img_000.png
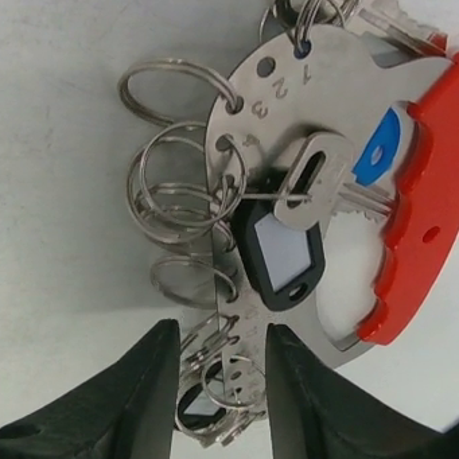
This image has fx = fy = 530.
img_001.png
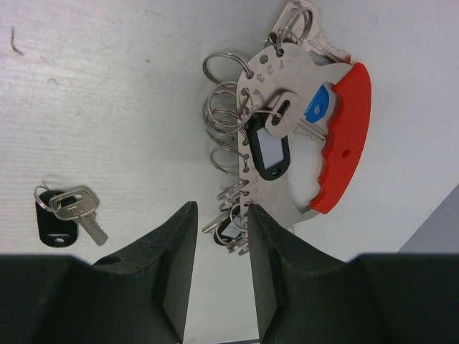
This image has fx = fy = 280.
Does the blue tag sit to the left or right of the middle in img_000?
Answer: right
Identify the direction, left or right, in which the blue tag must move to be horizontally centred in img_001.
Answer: left
